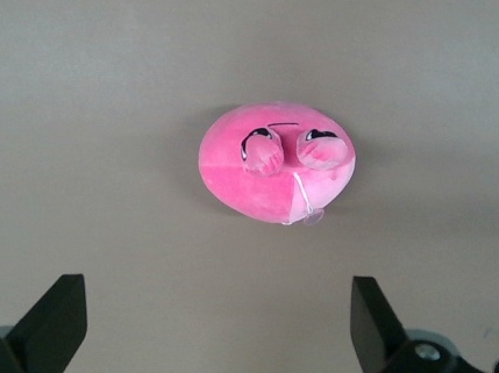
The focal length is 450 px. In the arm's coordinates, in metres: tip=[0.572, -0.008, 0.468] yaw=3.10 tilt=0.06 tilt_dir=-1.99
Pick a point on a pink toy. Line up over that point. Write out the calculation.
Pink toy: pixel (275, 159)
Spot straight below the gripper: (232, 176)
Offset right in the picture ≈ 0.043 m
Offset up in the picture ≈ 0.025 m
Picture right, in the arm's axes = (cos(yaw), sin(yaw)) = (cos(3.10), sin(3.10)) = (-0.999, 0.042)
Picture up, in the arm's axes = (-sin(yaw), cos(yaw)) = (-0.042, -0.999)
Move = offset right · picture right + offset up · picture up = 0.043 · (-0.999, 0.042) + 0.025 · (-0.042, -0.999) = (-0.044, -0.023) m
New position = tip + move = (0.572, -0.008) + (-0.044, -0.023) = (0.528, -0.031) m
Distance to move = √((-0.044)² + (-0.023)²) = 0.050 m
Already lined up (within 0.02 m)? 0.050 ≥ 0.02, so no
